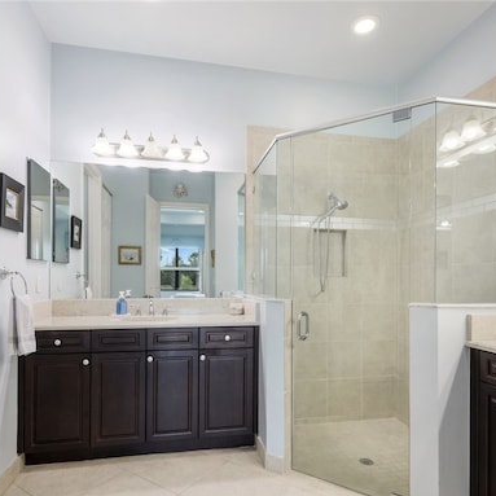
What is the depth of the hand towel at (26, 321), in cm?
200.8
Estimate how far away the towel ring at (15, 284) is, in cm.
209.6
